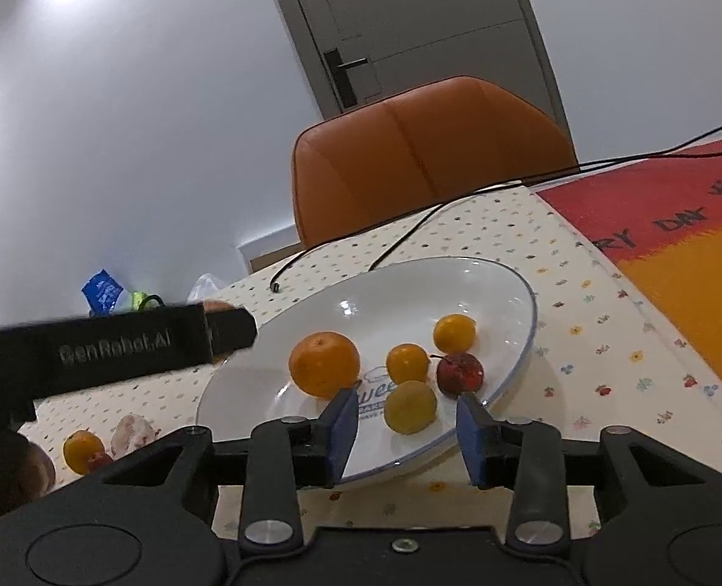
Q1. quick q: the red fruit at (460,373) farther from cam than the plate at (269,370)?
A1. no

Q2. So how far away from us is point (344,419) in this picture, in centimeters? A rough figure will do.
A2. about 11 cm

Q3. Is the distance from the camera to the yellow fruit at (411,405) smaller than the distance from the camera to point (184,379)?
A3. yes

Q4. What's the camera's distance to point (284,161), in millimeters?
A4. about 1722 mm

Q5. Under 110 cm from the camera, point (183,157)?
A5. no

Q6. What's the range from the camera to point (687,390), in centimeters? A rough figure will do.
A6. about 17 cm

